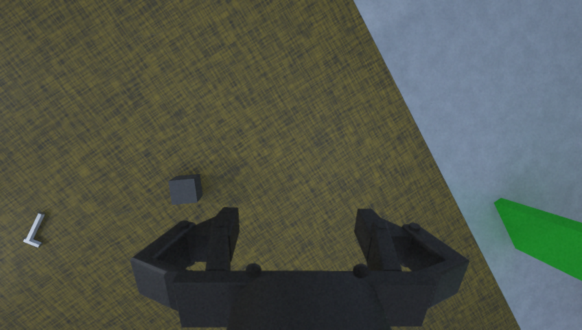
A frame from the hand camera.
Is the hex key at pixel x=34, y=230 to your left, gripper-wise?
Yes.
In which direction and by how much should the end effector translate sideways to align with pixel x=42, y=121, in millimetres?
Compared with the fingertips, pixel x=42, y=121 sits off to the side by 316 millimetres to the left.
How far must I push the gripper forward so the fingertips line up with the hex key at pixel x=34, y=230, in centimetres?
Measured along the approach axis, the fingertips are short of the hex key at pixel x=34, y=230 by 17.8 centimetres.
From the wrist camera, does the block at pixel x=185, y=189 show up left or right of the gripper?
Compared with the jaws, the block at pixel x=185, y=189 is off to the left.
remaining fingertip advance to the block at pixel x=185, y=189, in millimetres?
The along-axis distance from the fingertips to the block at pixel x=185, y=189 works out to 183 millimetres.
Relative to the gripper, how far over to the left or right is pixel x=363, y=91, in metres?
The TCP must translate sideways to align with pixel x=363, y=91, by 0.108 metres to the right.
